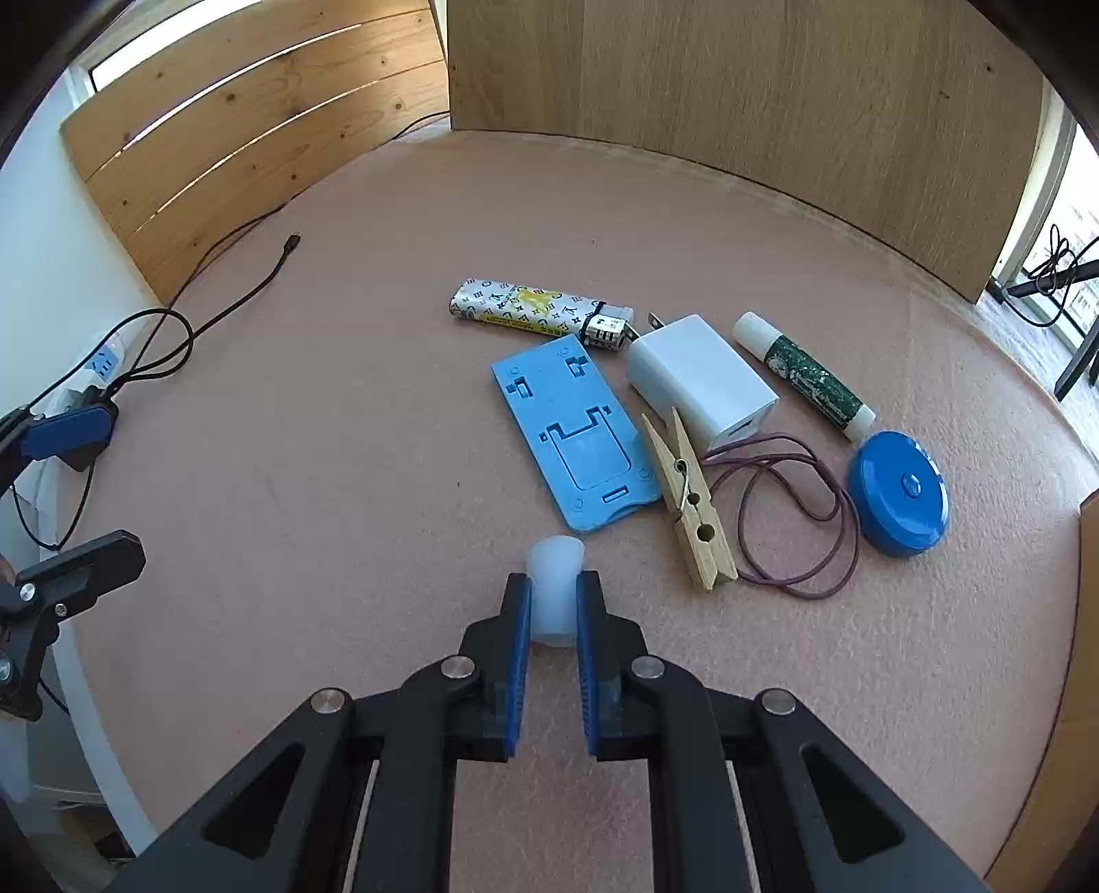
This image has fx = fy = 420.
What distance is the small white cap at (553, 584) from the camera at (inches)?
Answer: Maybe 4.5 inches.
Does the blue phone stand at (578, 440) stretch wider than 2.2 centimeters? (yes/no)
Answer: yes
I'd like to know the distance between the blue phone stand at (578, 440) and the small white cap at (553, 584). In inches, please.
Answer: It comes to 2.1 inches.
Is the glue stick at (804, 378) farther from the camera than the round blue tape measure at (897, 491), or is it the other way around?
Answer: The farther one is the glue stick.
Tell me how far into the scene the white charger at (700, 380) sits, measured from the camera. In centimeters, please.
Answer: Approximately 13.3 centimeters.
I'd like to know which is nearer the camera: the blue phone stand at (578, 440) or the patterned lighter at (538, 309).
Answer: Should be the blue phone stand.
